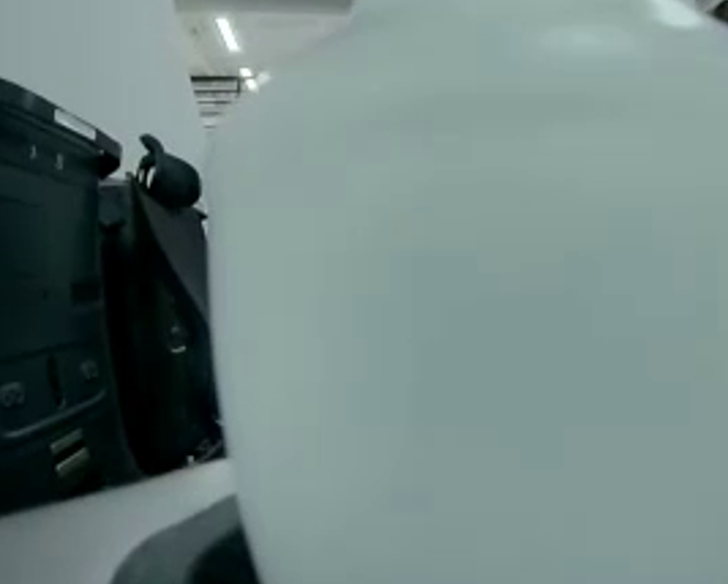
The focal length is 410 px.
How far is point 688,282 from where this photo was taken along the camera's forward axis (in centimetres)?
3.6

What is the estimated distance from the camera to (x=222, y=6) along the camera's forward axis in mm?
5631

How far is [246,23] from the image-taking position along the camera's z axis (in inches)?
232.28

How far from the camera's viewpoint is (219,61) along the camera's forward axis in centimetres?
673.7

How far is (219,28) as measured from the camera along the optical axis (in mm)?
6063

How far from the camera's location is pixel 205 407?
1134mm

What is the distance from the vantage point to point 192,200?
1361 mm

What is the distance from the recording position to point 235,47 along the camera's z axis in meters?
6.419

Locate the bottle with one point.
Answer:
(541, 317)
